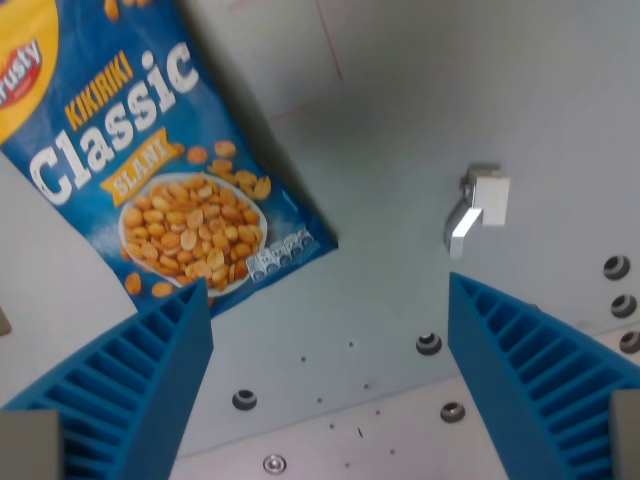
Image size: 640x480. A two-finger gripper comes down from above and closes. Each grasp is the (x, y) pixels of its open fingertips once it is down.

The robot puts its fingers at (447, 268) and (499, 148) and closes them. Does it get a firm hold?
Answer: Yes

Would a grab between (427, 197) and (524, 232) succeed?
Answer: Yes

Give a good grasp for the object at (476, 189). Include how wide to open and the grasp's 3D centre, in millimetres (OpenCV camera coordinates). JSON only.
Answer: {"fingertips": [[440, 201], [513, 222]], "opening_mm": 49, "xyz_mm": [97, -22, 385]}

